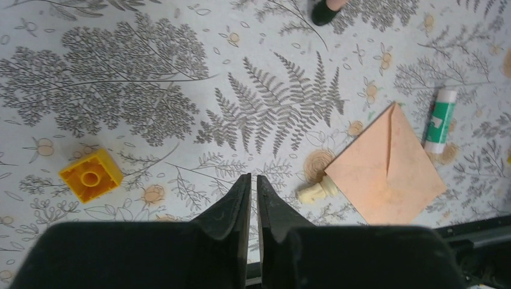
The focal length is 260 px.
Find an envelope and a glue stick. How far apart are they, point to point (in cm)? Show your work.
Envelope: pixel (382, 171), depth: about 30.9 cm
Glue stick: pixel (446, 99), depth: about 29.1 cm
Difference across the image: about 10.6 cm
Depth difference = 30.9 - 29.1 = 1.8 cm
Distance = sqrt(difference across the image^2 + depth difference^2) = sqrt(10.6^2 + 1.8^2) = 10.8 cm
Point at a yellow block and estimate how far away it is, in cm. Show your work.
Position in the image: (91, 176)
Opposite edges: (82, 158), (102, 194)
Size in the image = sqrt((102 - 82)^2 + (194 - 158)^2) = 41 px
Actual size: about 3.3 cm
Distance from the camera = focal length * actual size / size in the image = 260 * 3.3 / 41 = 20.9 cm
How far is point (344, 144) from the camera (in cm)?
28.8
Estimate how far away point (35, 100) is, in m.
0.20
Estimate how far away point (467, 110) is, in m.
0.33
